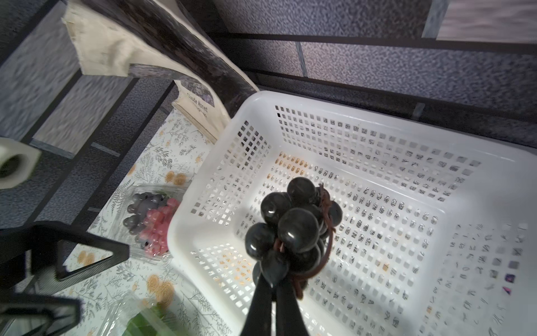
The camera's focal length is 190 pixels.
To get my fingers lined up with the white basket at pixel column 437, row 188, which way and how far do I move sideways?
(A) left by 21.2 cm
(B) right by 21.2 cm
B
